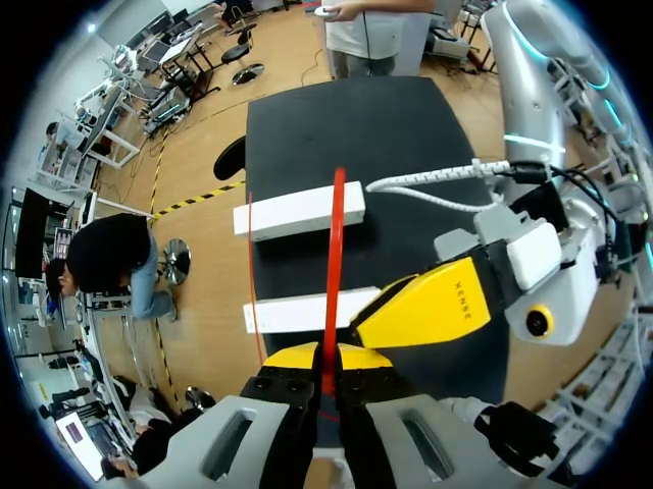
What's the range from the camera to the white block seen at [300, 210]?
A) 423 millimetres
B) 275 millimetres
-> A
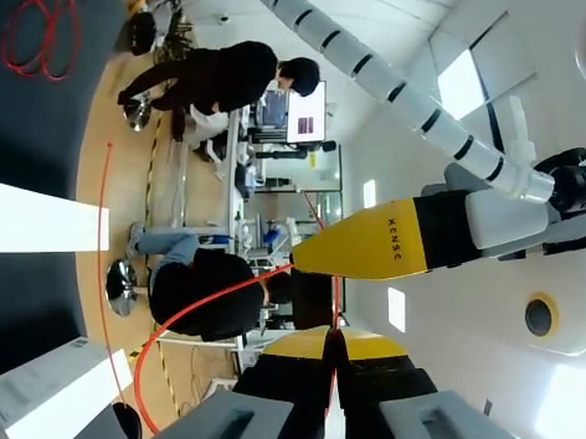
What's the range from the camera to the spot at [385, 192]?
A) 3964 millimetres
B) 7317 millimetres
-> A
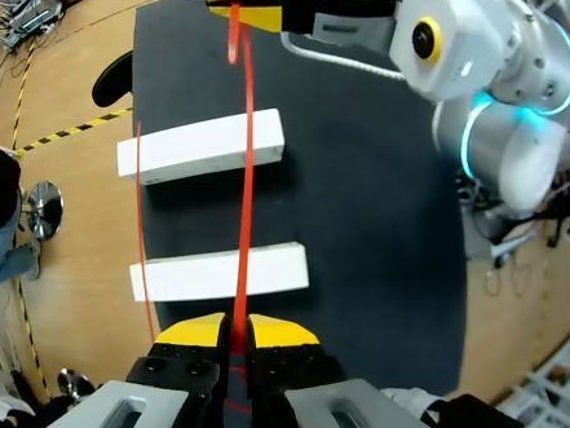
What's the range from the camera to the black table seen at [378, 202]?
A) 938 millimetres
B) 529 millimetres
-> B
